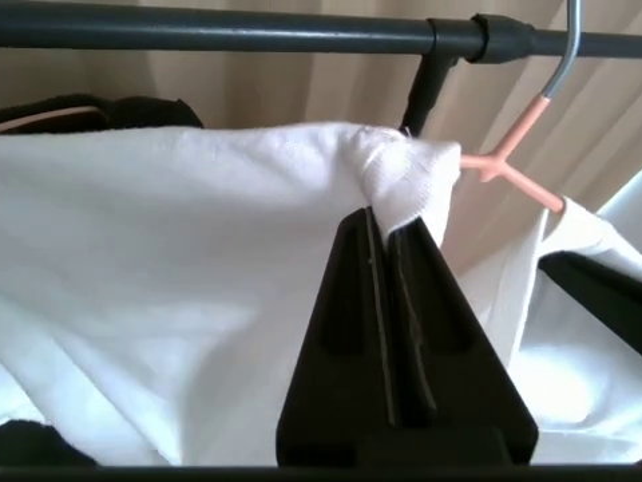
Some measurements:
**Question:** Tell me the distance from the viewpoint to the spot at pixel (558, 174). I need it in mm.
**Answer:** 856

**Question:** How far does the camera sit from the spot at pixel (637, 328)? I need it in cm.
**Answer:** 20.5

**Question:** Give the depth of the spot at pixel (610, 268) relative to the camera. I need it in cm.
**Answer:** 21.2

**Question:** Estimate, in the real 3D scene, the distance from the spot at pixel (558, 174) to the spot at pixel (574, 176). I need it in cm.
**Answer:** 4.9

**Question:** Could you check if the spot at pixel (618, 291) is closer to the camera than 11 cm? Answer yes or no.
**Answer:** no

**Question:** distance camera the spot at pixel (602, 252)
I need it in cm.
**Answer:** 20.9

